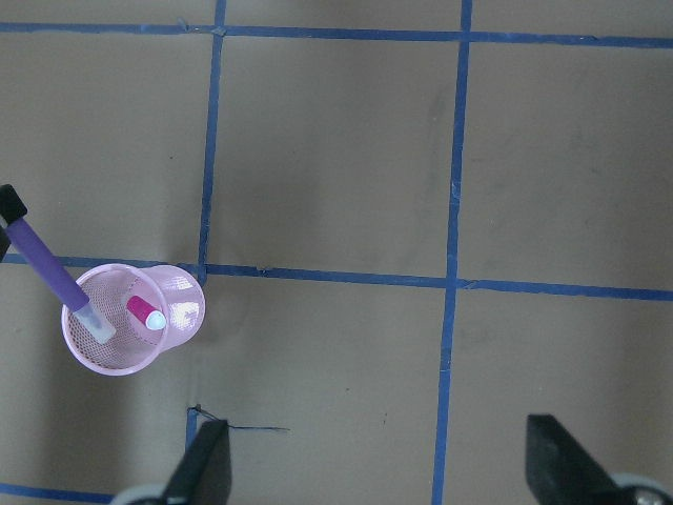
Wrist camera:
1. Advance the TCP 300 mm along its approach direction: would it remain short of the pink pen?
No.
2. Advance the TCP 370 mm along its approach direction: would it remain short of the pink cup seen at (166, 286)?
No.
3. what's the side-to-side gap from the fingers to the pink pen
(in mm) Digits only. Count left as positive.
+161
